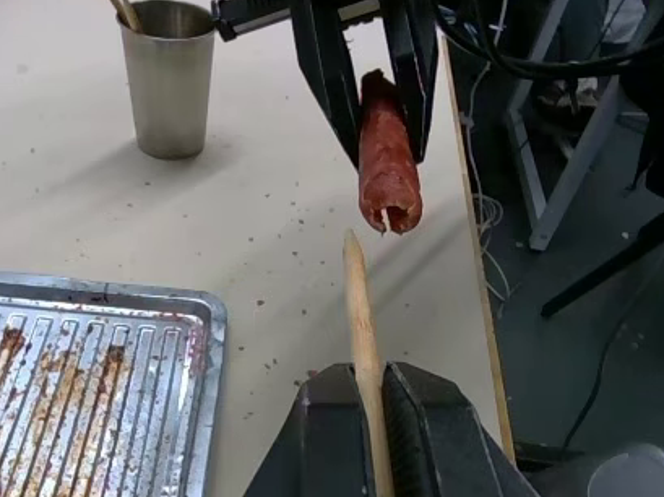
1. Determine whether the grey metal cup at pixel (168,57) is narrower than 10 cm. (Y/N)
Y
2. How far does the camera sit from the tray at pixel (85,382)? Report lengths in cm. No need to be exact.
30 cm
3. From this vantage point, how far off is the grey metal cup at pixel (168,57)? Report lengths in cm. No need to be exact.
38 cm
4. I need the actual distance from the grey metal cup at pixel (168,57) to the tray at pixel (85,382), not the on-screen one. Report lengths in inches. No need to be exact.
8 in
